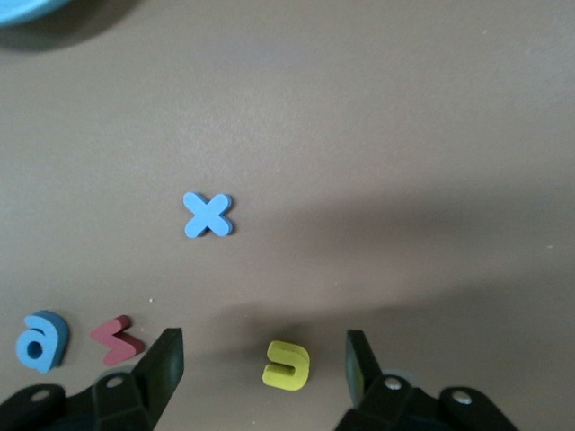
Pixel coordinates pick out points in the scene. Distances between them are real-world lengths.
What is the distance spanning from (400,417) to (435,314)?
0.327ft

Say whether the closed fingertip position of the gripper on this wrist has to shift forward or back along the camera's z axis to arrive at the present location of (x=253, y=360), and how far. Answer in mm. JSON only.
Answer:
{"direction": "forward", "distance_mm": 33}

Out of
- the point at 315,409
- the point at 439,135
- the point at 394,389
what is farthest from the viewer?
the point at 315,409

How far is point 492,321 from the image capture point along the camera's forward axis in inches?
7.08

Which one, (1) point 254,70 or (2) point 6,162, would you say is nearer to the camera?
(1) point 254,70

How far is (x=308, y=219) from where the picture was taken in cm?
18.5

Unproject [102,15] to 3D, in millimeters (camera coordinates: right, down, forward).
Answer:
(-101, -109, 186)

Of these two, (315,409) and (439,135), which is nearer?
(439,135)

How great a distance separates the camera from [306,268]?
188 mm

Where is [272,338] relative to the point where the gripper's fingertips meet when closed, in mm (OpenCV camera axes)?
(1, 8, 31)

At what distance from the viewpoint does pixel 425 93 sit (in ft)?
0.565

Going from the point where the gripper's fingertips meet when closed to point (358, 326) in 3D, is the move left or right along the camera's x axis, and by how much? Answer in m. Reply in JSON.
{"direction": "right", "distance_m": 0.048}

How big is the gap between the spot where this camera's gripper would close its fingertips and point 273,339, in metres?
0.032

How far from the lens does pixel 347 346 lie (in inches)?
5.70

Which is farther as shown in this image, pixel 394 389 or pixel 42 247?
pixel 42 247

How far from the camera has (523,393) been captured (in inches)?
7.16

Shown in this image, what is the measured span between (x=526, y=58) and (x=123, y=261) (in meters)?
0.235

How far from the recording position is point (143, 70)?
187 millimetres

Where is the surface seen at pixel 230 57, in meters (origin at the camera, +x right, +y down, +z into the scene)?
(-0.031, -0.084, 0.181)

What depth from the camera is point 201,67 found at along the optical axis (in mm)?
183

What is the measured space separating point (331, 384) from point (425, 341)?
5.7 centimetres

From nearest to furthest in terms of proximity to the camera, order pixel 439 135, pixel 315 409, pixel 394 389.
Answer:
pixel 394 389, pixel 439 135, pixel 315 409

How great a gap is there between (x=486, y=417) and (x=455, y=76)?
0.148m

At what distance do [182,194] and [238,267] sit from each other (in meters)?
0.050

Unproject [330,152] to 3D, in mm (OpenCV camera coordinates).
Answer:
(21, -34, 180)

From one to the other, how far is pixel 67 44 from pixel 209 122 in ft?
0.301

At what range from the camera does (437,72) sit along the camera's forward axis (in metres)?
0.171
